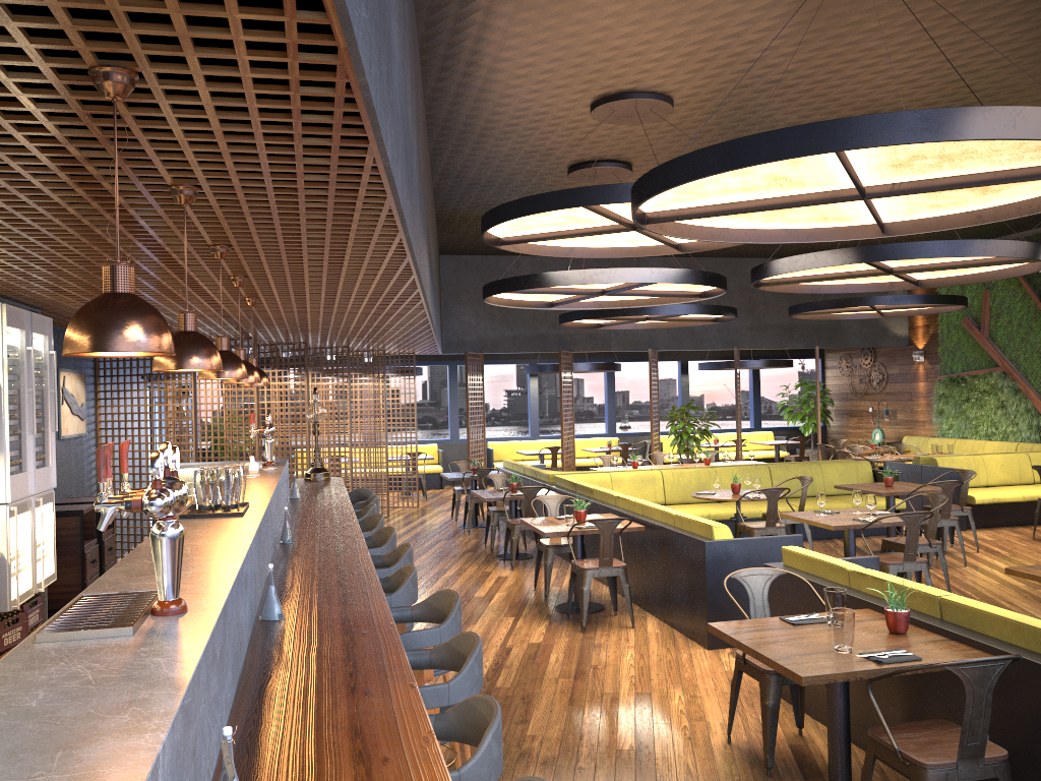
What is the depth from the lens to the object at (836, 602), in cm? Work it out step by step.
Edge pixels: (827, 586), (831, 623)
True size parallel to the image plane ≈ 17.6 cm
Size in the image = √((831 − 827)² + (623 − 586)²) = 37 px
Focal length ≈ 900 px
Distance from the camera = focal length × true size / size in the image = 900 × 17.6 / 37 = 428.1 cm
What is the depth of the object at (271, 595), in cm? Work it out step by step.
Edge pixels: (271, 563), (271, 620)
True size parallel to the image plane ≈ 21.3 cm
Size in the image = 620 − 563 = 57 px
Distance from the camera = focal length × true size / size in the image = 900 × 21.3 / 57 = 336.3 cm
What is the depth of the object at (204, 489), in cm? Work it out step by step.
Edge pixels: (204, 467), (207, 510)
True size parallel to the image plane ≈ 19.7 cm
Size in the image = √((207 − 204)² + (510 − 467)²) = 43 px
Distance from the camera = focal length × true size / size in the image = 900 × 19.7 / 43 = 412.3 cm
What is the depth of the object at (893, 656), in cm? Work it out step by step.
Edge pixels: (858, 654), (921, 660)
True size parallel to the image plane ≈ 26.7 cm
Size in the image = √((921 − 858)² + (660 − 654)²) = 63 px
Distance from the camera = focal length × true size / size in the image = 900 × 26.7 / 63 = 381.4 cm
